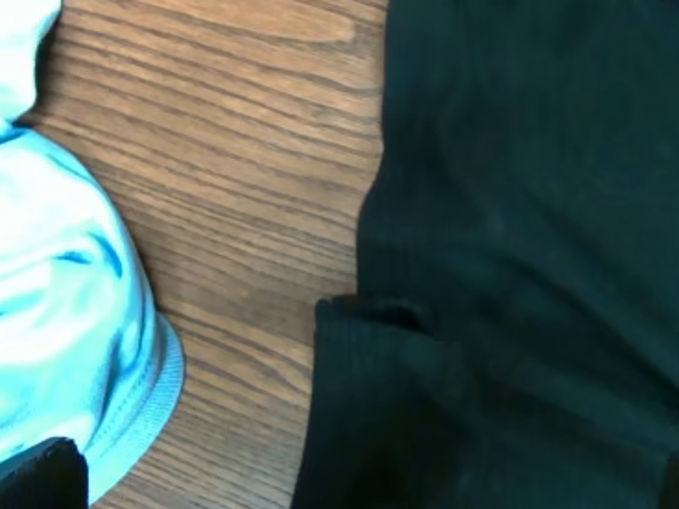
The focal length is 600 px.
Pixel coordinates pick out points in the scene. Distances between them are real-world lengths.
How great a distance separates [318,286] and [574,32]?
0.436ft

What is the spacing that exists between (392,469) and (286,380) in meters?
0.05

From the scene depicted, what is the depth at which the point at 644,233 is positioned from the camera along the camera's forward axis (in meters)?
0.21

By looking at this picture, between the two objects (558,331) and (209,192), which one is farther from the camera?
(209,192)

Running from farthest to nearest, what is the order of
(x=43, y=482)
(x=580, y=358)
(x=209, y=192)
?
(x=209, y=192)
(x=580, y=358)
(x=43, y=482)

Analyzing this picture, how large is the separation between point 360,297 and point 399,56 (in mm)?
91

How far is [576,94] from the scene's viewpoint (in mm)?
214

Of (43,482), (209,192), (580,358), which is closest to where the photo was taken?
(43,482)

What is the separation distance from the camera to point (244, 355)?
232 mm

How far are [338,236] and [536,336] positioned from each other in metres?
0.08

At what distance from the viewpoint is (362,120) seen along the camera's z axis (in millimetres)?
226

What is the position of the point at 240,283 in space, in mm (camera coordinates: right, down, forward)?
(-37, 11, 232)

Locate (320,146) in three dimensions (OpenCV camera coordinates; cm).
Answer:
(-0.7, -4.1, 22.9)

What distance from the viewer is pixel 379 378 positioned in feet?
0.72

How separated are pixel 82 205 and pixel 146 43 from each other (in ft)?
0.23

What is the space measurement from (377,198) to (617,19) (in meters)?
0.11

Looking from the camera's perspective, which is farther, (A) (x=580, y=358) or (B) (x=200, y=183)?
(B) (x=200, y=183)

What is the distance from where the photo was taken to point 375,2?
227 millimetres

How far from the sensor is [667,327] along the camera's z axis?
0.679 feet

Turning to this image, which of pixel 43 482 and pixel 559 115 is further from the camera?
pixel 559 115

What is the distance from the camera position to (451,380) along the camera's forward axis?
21.5cm

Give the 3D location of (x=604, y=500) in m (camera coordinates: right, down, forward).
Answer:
(0.094, 0.088, 0.206)

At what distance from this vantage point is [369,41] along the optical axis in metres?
0.23
